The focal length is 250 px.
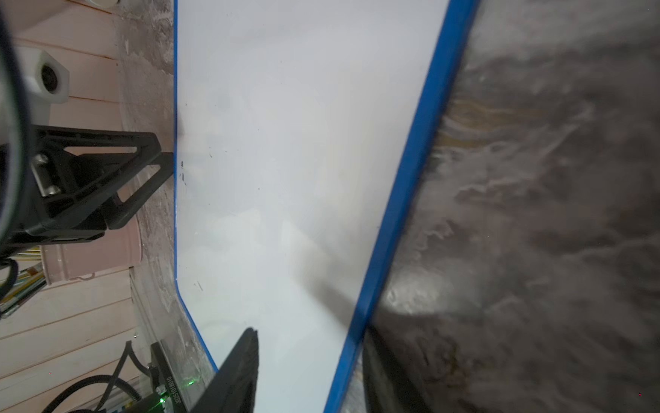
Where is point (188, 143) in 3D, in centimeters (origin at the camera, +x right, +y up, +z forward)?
(-11.3, 4.7, 19.1)

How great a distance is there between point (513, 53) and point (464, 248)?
0.045m

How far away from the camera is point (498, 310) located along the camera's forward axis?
6.9 centimetres

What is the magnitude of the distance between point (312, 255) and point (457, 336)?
0.192ft

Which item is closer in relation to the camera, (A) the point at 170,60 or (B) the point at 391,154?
(B) the point at 391,154

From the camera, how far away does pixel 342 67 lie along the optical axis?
84 millimetres

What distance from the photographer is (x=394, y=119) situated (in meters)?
0.077

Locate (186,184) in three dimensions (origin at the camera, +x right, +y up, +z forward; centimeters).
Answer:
(-12.5, 1.8, 20.8)

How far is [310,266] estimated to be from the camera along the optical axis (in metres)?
0.114

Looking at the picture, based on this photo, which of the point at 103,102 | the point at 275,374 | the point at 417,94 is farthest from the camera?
the point at 103,102

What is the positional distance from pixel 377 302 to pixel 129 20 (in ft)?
1.337

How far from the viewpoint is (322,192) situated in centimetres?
10.1

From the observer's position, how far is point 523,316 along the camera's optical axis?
0.215 feet

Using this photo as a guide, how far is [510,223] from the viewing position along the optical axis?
0.064 metres

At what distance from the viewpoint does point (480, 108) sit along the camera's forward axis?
64 mm

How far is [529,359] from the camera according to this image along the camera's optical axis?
6.6 centimetres

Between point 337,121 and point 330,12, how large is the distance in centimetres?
3.3

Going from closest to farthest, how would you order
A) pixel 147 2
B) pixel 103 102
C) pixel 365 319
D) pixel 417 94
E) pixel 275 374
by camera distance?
pixel 417 94 → pixel 365 319 → pixel 275 374 → pixel 147 2 → pixel 103 102

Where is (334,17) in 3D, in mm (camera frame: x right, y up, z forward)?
(1, 59, 83)

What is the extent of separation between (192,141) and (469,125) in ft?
0.617

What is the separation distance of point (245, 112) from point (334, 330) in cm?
10.8

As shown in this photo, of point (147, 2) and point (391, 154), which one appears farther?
point (147, 2)

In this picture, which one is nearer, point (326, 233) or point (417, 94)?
point (417, 94)
